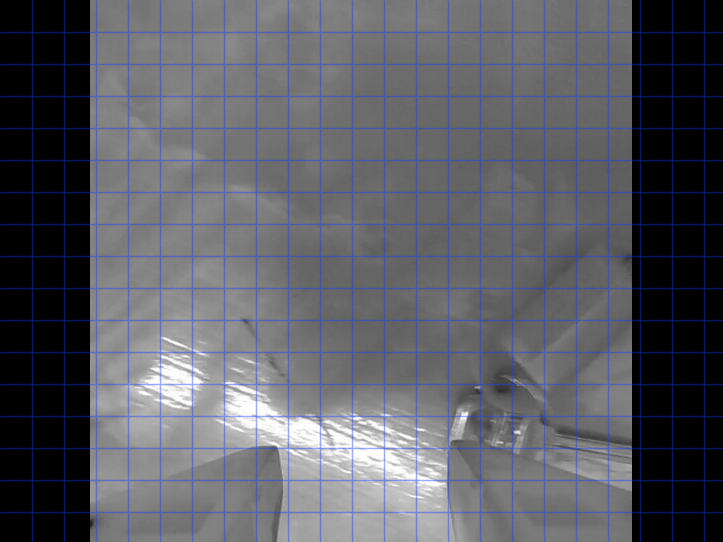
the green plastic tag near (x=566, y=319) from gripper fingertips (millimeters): 56
